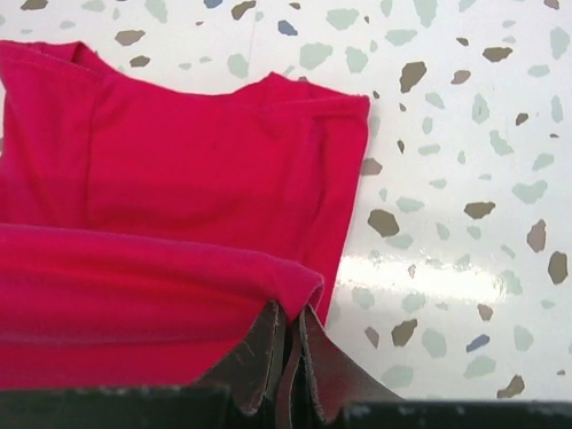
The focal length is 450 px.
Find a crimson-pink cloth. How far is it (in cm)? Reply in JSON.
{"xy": [252, 168], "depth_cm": 28.9}
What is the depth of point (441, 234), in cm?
28.9
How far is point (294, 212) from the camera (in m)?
0.283
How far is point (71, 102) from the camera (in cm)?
30.2
